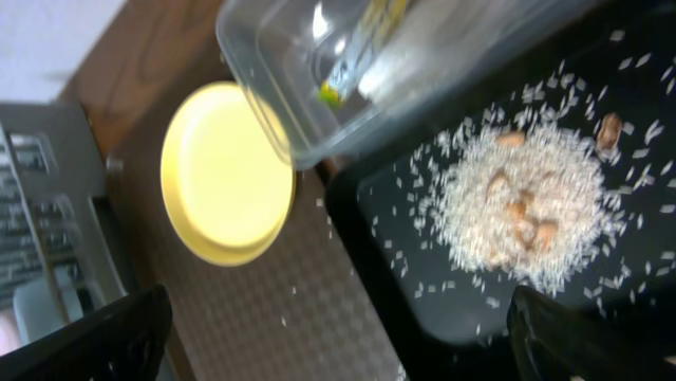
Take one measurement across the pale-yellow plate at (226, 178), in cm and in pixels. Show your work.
Real size ≈ 18.3 cm
Opposite edges: (176, 111), (265, 249)
Apparent size = √((265 - 176)² + (249 - 111)²) = 164 px
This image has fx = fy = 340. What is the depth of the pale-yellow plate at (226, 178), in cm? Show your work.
Depth = focal length · real size / apparent size = 340 · 18.3 / 164 = 37.9 cm
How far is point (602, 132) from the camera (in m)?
0.221
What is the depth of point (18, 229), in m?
0.426
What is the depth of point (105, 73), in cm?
47.4
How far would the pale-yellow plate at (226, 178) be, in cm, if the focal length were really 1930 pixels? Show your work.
Depth = focal length · real size / apparent size = 1930 · 18.3 / 164 = 215.4 cm
